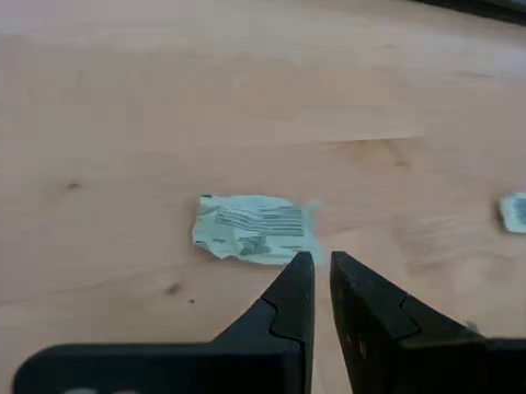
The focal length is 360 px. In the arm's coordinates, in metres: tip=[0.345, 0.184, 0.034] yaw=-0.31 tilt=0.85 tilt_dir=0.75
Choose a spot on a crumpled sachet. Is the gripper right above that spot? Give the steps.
Crumpled sachet: pixel (253, 229)
Spot straight below the gripper: (263, 280)
Error right in the image ≈ -0.005 m
Error up in the image ≈ 0.020 m
Image right, in the arm's axes = (cos(yaw), sin(yaw)) = (cos(-0.31), sin(-0.31)) = (0.952, -0.305)
Image up, in the arm's axes = (-sin(yaw), cos(yaw)) = (0.305, 0.952)
Move = error right * image right + error up * image up = -0.005 * (0.952, -0.305) + 0.020 * (0.305, 0.952) = (0.001, 0.021) m
Goal = tip + move = (0.345, 0.184) + (0.001, 0.021) = (0.346, 0.205) m
Length of the move = sqrt(0.001^2 + 0.021^2) = 0.021 m
Lined up (within 0.02 m)? 0.021 >= 0.02, so no
